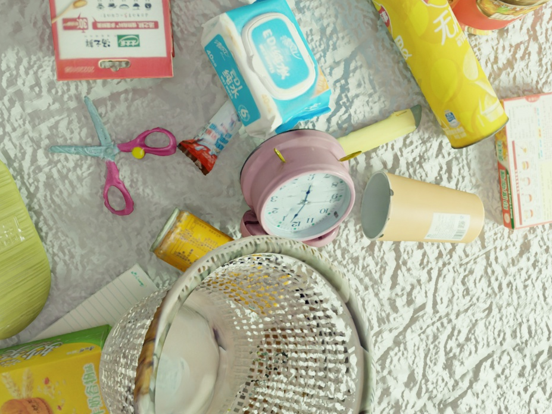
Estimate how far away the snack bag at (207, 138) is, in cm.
59.0
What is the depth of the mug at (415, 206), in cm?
61.6
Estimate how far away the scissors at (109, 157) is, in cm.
58.0
